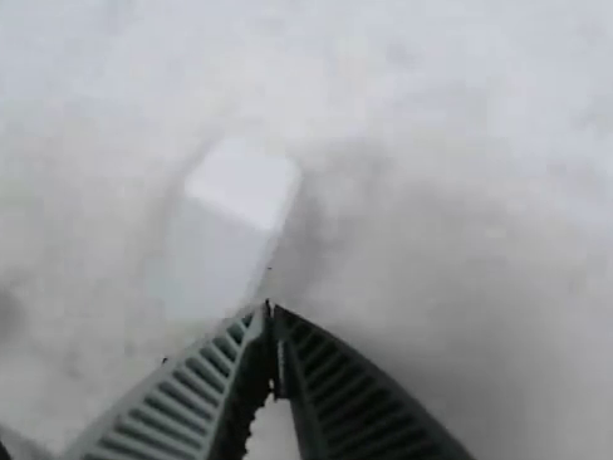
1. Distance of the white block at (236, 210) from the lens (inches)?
5.4 in.
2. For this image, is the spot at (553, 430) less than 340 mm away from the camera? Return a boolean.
true
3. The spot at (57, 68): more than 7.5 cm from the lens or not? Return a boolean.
true
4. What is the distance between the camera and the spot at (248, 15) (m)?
Maybe 0.122 m.
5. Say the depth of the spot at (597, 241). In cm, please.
The spot at (597, 241) sits about 14.0 cm away.
